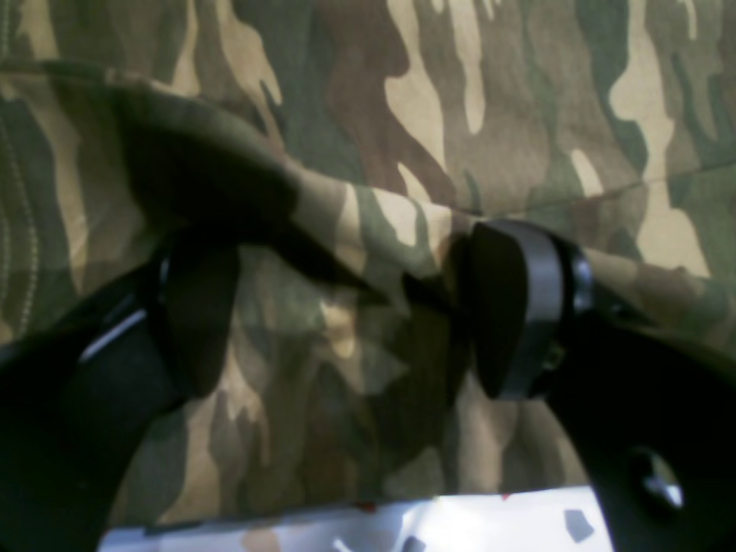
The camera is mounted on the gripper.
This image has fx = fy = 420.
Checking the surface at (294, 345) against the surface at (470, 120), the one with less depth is the surface at (294, 345).
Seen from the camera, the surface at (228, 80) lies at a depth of 4.6 inches.
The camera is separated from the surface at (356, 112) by 4.8 inches.
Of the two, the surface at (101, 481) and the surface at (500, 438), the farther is the surface at (500, 438).
